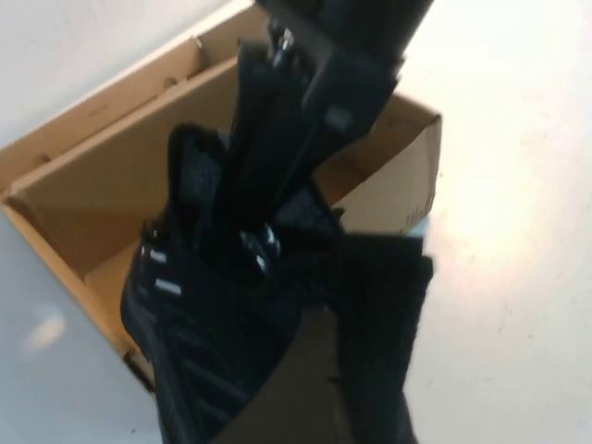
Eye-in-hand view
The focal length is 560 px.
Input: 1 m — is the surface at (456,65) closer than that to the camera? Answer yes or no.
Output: yes
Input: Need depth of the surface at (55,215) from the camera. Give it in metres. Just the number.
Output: 0.505
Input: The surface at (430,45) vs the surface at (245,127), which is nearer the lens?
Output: surface at (245,127)
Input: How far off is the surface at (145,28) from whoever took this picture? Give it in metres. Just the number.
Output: 0.809
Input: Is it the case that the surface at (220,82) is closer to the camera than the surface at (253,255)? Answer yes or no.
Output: no
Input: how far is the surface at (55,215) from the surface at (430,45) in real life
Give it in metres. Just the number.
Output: 0.520
